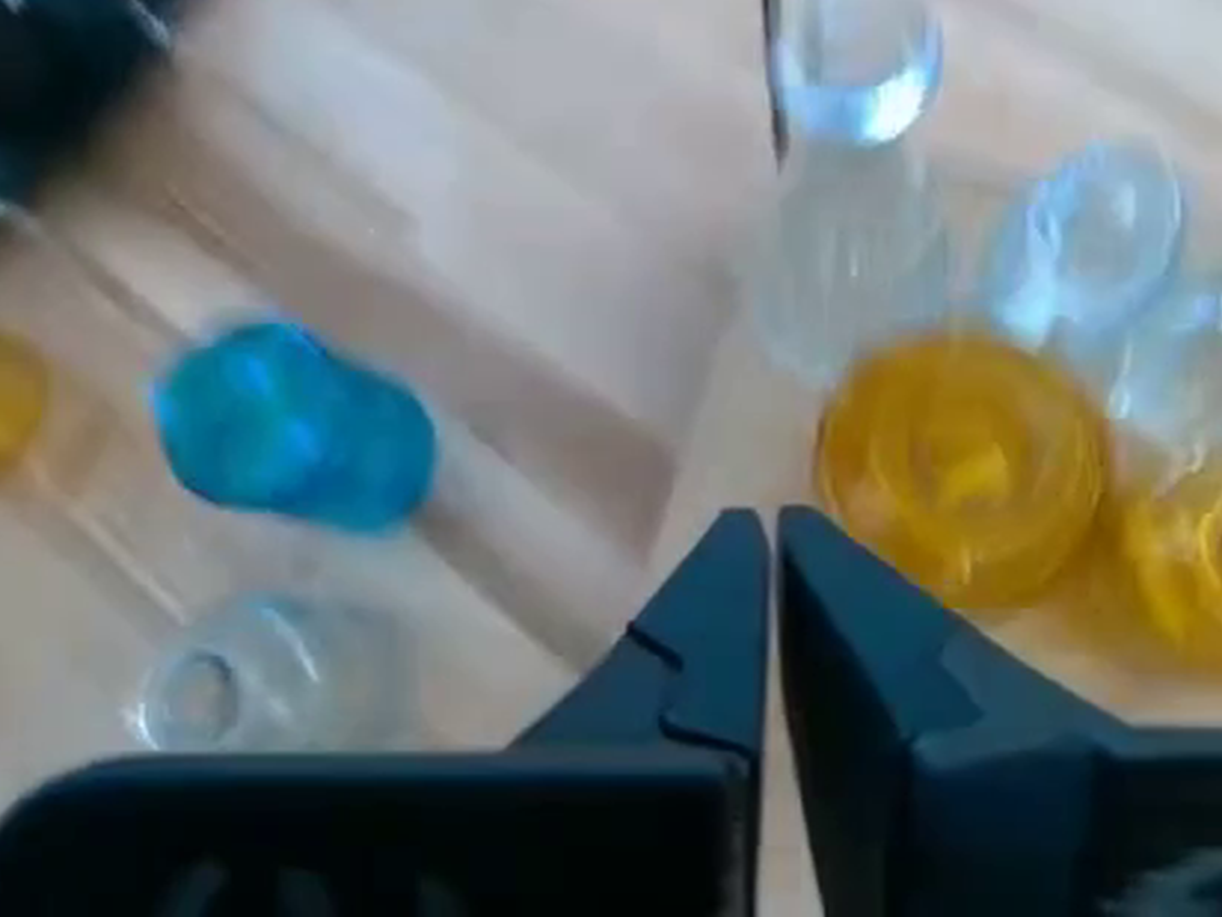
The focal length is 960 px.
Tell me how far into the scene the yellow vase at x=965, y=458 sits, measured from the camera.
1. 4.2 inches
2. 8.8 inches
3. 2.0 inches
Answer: 2
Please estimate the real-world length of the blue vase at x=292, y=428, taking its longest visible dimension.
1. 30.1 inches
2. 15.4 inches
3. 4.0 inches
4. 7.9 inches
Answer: 3
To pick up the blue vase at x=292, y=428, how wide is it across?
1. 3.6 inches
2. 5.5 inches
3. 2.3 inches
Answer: 3
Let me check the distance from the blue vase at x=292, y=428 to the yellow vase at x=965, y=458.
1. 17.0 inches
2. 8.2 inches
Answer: 2
